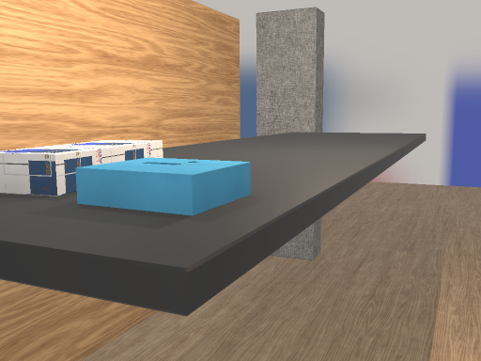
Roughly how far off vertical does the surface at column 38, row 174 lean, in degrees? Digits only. 0
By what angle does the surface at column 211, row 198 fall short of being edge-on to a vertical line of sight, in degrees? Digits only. 0
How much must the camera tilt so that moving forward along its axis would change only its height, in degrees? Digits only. 82
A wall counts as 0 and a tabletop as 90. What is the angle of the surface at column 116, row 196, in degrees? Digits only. 0
